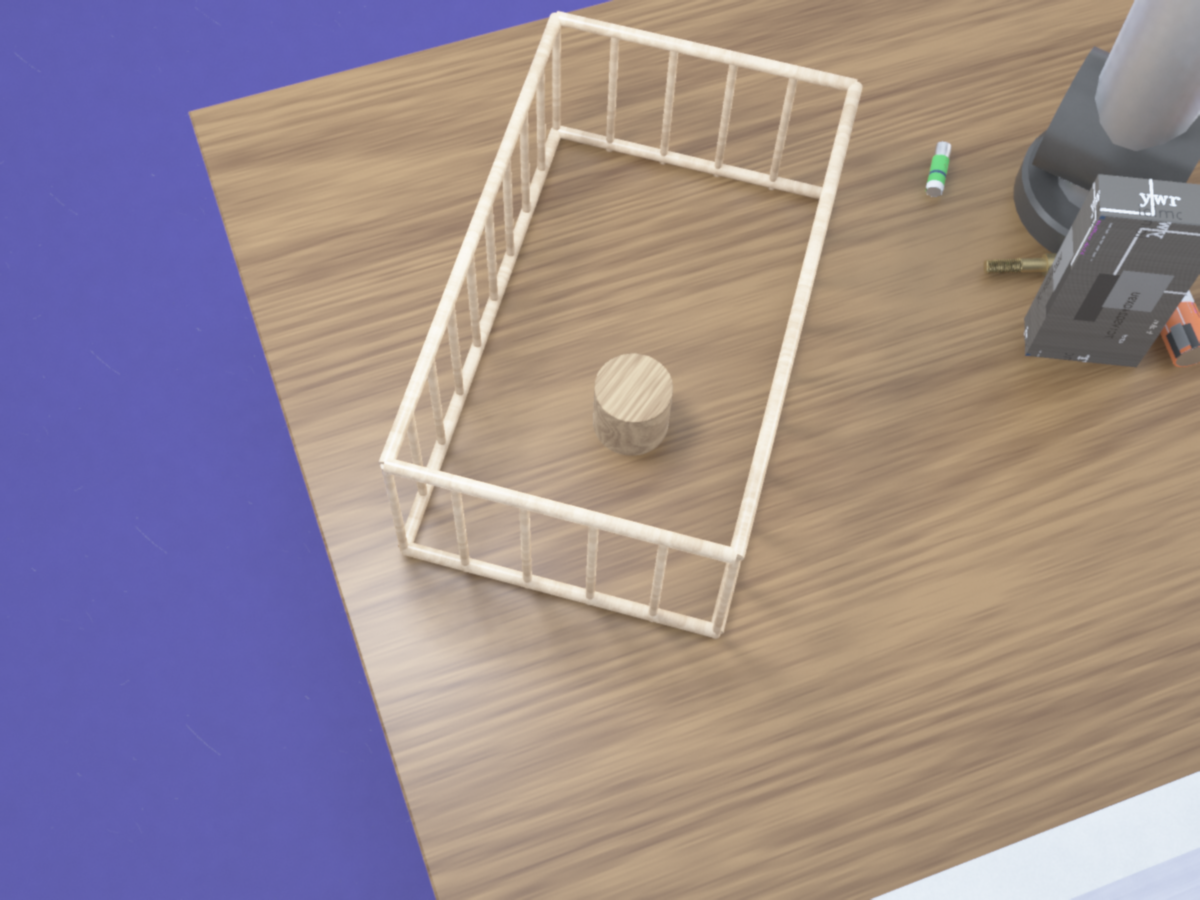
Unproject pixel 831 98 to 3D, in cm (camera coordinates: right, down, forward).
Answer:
(20.6, -31.2, 134.5)

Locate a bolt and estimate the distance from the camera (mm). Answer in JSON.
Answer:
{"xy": [1020, 265], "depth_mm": 1252}

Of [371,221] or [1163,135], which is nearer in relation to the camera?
[1163,135]

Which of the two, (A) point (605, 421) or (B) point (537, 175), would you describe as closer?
(A) point (605, 421)

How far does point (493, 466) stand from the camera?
1.170 metres

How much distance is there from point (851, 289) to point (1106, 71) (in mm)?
256

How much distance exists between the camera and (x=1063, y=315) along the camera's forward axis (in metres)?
1.170

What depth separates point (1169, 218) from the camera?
1.056 meters

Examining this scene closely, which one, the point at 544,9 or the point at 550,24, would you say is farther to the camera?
the point at 544,9

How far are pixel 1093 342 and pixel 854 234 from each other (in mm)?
216

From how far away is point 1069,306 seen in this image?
1.159 m

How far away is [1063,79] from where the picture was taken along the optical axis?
1362mm

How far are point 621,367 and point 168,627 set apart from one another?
91.8cm

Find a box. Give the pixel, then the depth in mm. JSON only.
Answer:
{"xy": [1118, 272], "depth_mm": 1114}

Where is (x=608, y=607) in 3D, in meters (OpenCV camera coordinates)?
(0.006, 0.115, 1.110)

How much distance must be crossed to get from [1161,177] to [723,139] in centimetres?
34.6

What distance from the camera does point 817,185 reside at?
1301 mm

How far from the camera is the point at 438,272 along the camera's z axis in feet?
4.102

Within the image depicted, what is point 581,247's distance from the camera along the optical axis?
126.5 centimetres
